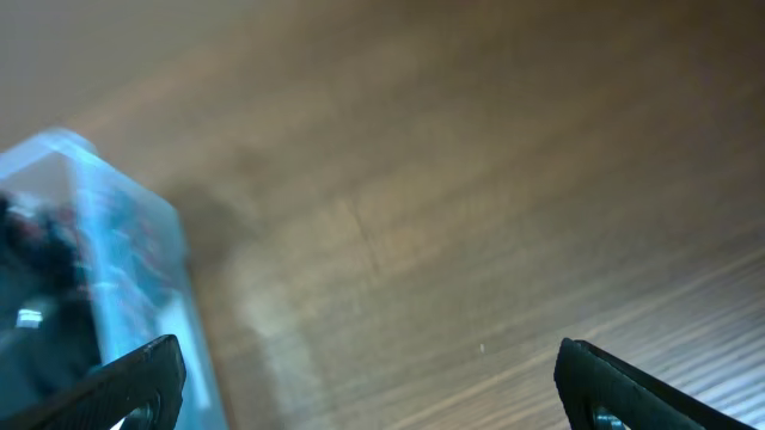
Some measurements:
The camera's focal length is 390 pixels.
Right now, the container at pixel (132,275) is 323 millimeters from the gripper tips.
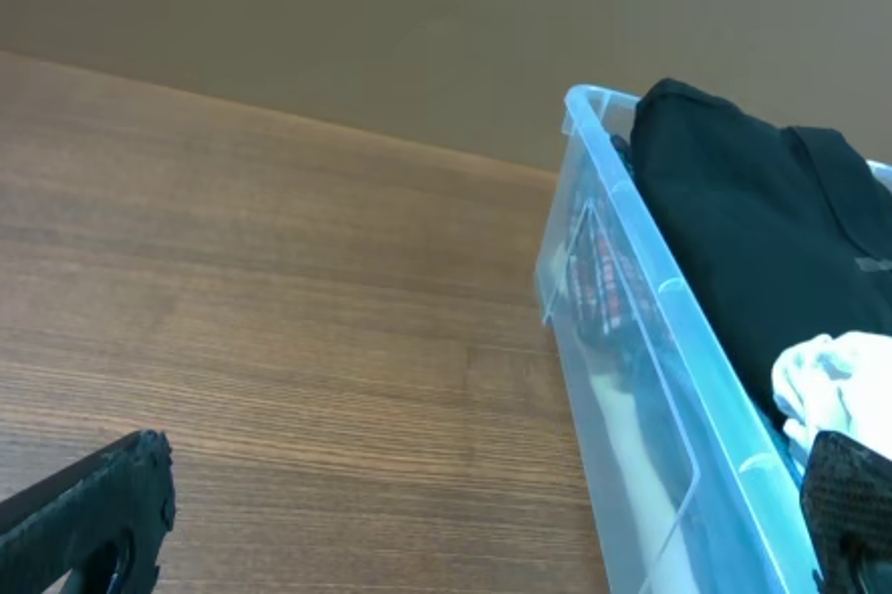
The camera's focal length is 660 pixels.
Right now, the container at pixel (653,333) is 166 millimeters from the gripper tips.
